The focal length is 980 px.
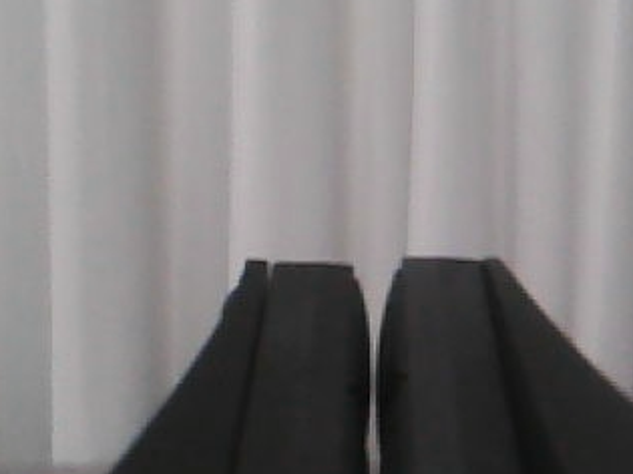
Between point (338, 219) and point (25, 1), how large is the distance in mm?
288

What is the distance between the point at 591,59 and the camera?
71.9 cm

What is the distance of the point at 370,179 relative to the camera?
76.8 centimetres

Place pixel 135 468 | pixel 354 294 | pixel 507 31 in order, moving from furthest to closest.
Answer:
pixel 507 31, pixel 354 294, pixel 135 468

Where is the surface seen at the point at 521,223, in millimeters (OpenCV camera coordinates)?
(160, -10, 766)

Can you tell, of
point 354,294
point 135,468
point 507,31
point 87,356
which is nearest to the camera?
point 135,468

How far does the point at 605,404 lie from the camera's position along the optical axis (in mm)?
84

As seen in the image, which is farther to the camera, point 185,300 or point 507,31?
point 185,300

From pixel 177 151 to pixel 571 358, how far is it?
69.5 cm

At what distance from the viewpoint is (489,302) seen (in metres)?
0.109

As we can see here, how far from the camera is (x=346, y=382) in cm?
9.5

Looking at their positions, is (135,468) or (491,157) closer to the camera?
(135,468)

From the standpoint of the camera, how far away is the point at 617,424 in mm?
81

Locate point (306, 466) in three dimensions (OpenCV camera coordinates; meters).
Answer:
(-0.001, 0.018, 0.083)

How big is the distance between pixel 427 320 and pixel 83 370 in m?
0.718

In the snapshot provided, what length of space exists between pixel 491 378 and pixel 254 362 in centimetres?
2.3

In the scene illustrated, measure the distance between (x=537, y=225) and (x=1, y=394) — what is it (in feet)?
1.482

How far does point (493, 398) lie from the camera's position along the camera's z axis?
0.310 feet

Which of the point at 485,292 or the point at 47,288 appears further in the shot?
the point at 47,288

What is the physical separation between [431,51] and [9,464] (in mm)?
462

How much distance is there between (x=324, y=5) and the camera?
720mm

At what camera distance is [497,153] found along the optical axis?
74.8 centimetres

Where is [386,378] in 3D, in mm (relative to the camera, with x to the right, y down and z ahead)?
(7, 14, 100)
